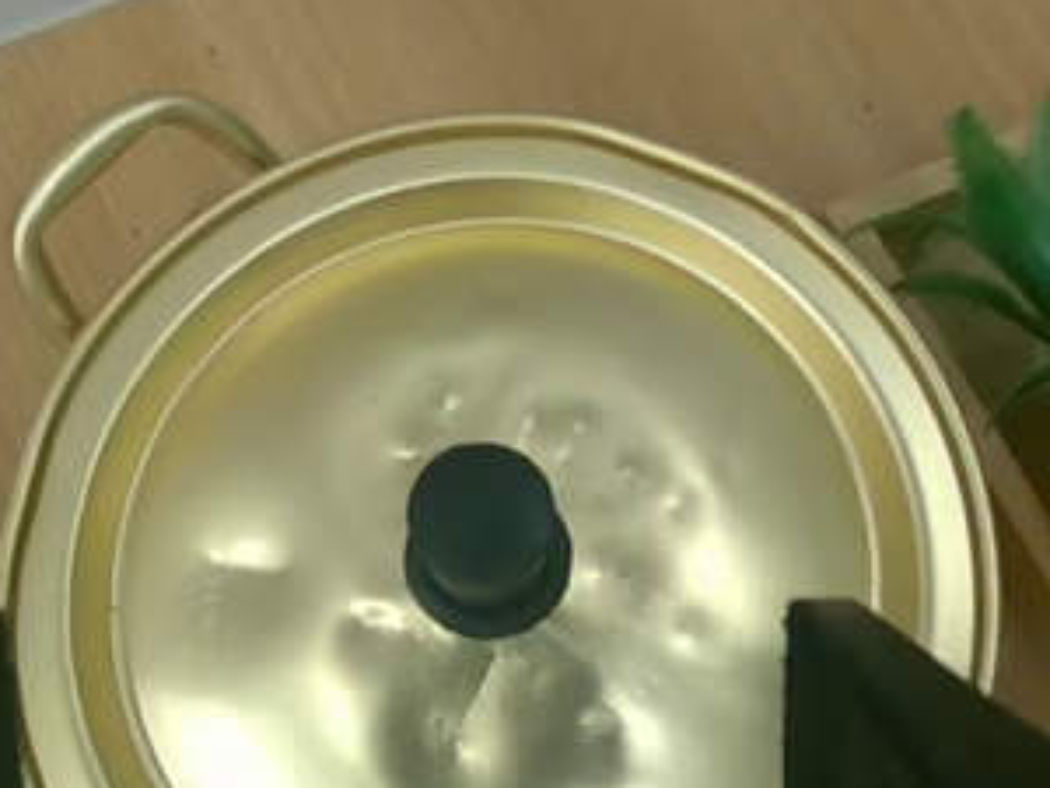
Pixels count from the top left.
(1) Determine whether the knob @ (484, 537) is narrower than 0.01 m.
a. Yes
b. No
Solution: b
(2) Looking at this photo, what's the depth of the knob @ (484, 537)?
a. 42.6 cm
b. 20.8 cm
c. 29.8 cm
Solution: b
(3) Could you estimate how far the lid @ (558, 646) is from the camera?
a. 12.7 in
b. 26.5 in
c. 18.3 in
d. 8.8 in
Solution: d
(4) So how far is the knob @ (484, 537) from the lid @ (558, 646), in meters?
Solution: 0.029 m.
